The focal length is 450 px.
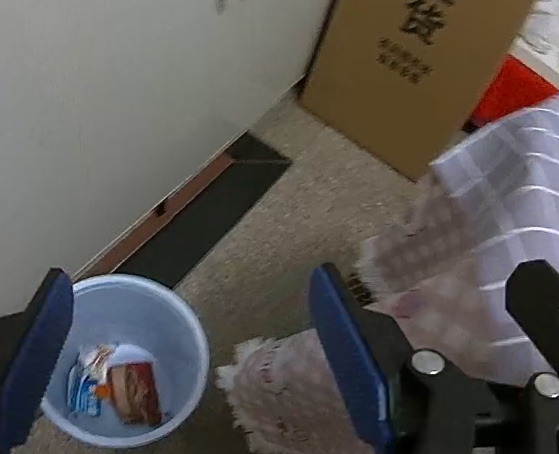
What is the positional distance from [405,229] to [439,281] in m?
0.179

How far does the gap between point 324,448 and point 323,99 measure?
1.012 meters

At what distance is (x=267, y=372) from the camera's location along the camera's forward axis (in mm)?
446

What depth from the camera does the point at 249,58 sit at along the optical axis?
2.789 feet

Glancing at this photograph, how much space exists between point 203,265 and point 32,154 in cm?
54.6

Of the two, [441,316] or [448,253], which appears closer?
[441,316]

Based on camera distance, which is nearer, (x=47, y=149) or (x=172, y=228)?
(x=47, y=149)

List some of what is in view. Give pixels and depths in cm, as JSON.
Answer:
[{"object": "blue bin", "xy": [179, 329], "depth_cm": 65.2}]

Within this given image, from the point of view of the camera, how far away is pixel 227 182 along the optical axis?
1101mm

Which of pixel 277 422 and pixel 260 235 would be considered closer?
pixel 277 422

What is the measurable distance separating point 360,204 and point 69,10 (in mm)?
939

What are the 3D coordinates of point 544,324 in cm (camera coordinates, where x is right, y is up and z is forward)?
(7.5, -2.9, 10.7)

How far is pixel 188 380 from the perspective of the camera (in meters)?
0.644

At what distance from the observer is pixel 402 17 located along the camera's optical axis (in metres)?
0.991

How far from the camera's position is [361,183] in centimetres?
123.3

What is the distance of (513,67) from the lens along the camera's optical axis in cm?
121.6

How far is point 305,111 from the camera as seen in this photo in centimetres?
132.8

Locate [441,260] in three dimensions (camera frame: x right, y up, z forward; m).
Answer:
(0.163, -0.037, 0.425)
